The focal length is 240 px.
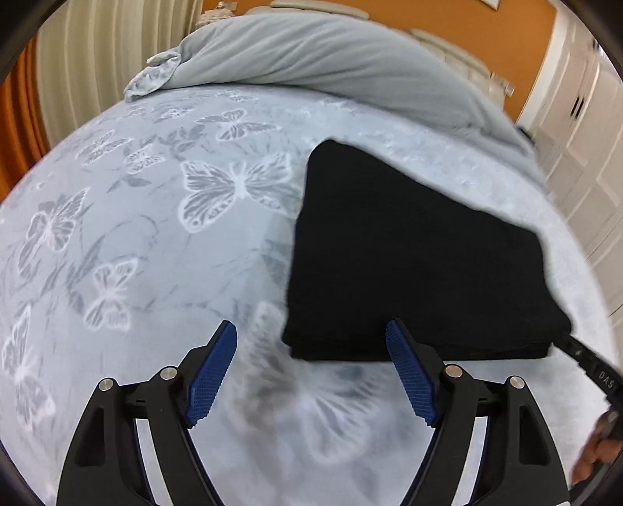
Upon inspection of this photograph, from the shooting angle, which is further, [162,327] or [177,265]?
[177,265]

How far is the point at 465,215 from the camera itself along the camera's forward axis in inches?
8.14

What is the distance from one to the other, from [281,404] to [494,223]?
26.8cm

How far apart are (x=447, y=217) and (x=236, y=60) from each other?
657 millimetres

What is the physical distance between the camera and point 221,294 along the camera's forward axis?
17.2 cm

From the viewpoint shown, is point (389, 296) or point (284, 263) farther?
point (284, 263)

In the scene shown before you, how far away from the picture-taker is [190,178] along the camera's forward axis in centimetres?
24.8

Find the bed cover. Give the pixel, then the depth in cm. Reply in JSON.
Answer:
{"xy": [136, 241], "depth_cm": 18.2}

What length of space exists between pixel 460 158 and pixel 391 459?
2.125 feet

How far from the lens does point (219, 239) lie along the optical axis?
0.663 feet

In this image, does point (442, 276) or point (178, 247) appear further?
point (178, 247)

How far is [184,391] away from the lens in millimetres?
66

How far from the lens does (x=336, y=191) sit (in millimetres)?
199

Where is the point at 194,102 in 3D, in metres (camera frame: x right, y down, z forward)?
(-0.273, -0.368, 0.420)

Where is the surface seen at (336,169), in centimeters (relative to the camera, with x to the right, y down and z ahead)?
(2.3, -8.9, 21.8)

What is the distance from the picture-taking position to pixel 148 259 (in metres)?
0.175

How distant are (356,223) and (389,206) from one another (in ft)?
0.132

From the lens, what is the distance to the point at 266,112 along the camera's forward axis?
0.415m
